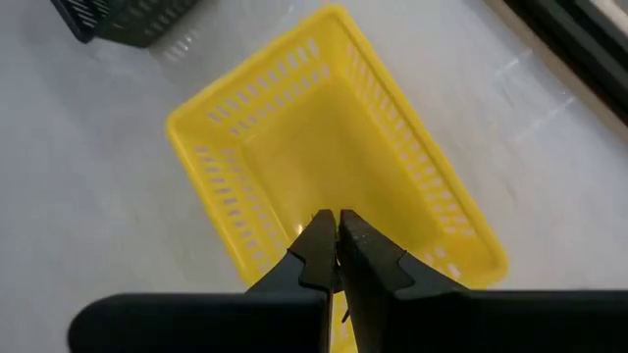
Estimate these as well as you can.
the spot at [602, 178] depth beyond the spot at [574, 315] - 14.6 cm
nearer to lens (the spot at [173, 316] / the spot at [388, 91]) - the spot at [173, 316]
camera depth of the spot at [531, 73] - 19.3 cm
